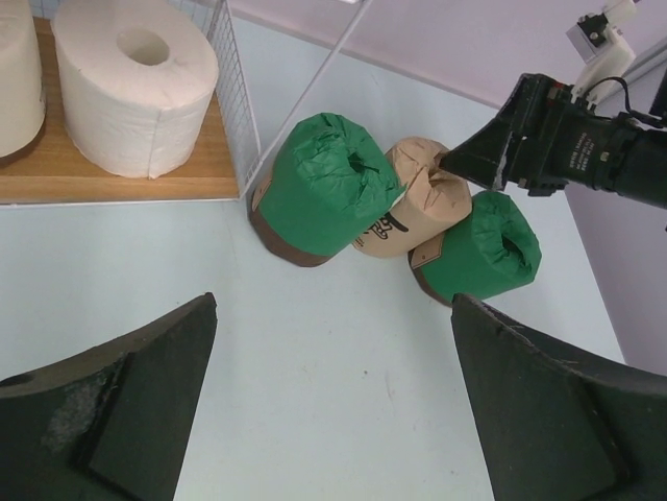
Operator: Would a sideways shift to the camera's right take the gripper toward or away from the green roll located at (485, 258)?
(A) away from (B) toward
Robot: B
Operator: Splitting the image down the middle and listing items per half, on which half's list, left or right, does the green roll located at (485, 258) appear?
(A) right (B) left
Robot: A
